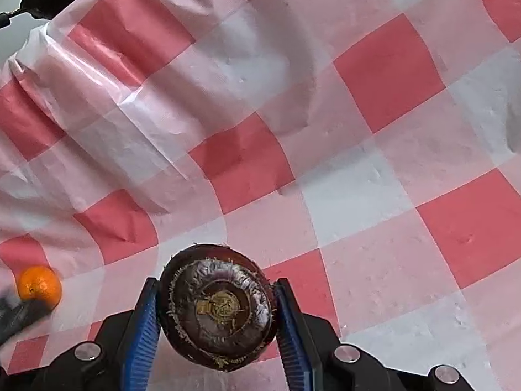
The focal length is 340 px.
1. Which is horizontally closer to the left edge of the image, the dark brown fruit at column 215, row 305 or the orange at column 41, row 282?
the orange
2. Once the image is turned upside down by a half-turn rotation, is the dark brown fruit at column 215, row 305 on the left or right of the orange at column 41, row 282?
left
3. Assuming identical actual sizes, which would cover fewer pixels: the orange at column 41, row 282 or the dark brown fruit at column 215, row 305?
the orange
